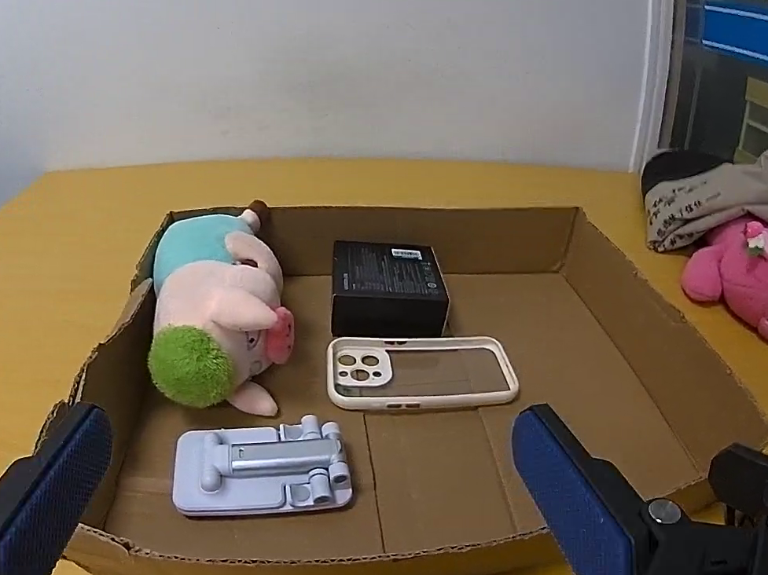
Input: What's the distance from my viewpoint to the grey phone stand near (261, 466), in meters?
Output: It's 0.269 m away.
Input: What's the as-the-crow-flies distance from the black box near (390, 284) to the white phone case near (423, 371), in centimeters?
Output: I'd say 8.1 cm.
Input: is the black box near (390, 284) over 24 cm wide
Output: nope
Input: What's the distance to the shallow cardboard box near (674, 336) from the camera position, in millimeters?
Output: I'd estimate 309 mm.
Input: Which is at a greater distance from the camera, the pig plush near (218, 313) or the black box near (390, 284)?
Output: The black box.
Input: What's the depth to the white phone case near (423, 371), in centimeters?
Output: Somewhere near 37.8 cm.
